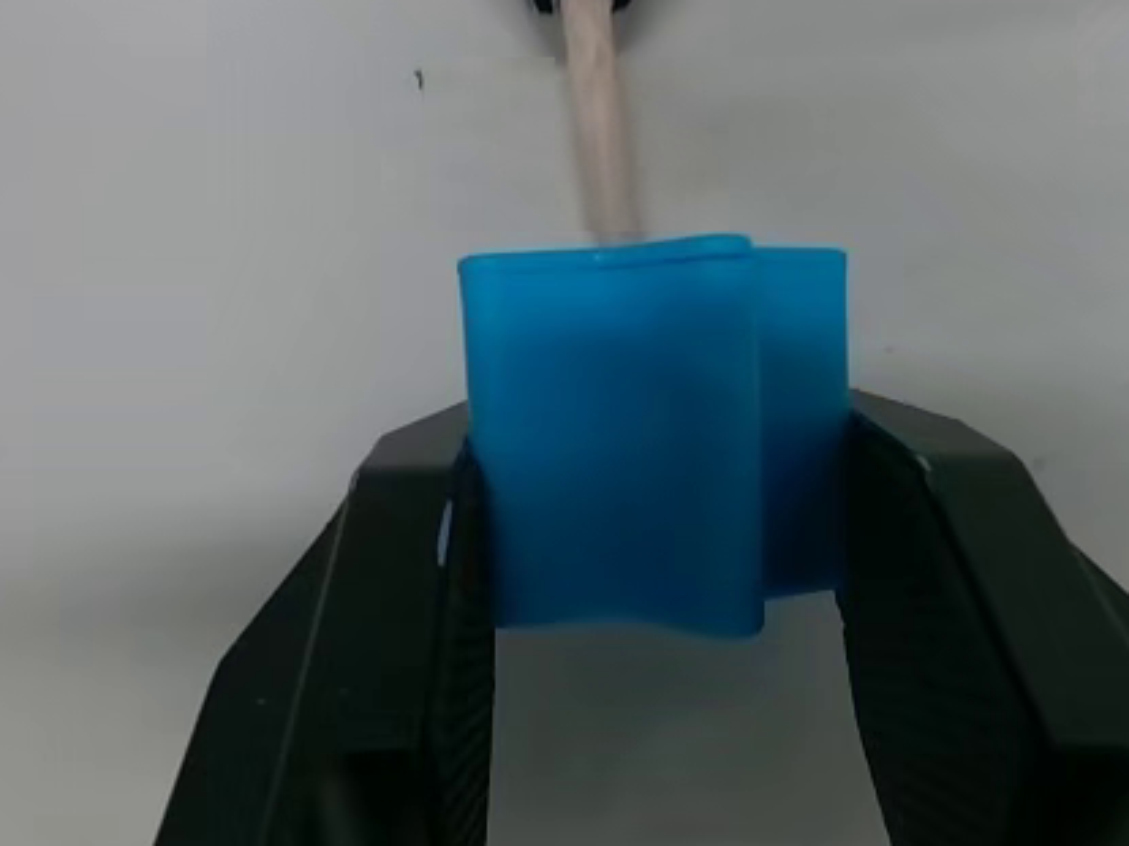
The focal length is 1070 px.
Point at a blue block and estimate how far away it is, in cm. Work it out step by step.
Position in the image: (654, 382)
Opposite edges: (652, 244), (659, 622)
Span in the image = sqrt((659 - 652)^2 + (622 - 244)^2) = 378 px
Physical span ≈ 2.9 cm
Distance = focal length * physical span / span in the image = 1070 * 2.9 / 378 = 8.2 cm
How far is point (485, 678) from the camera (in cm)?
8.0
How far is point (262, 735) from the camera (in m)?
0.062
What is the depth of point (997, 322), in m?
0.114
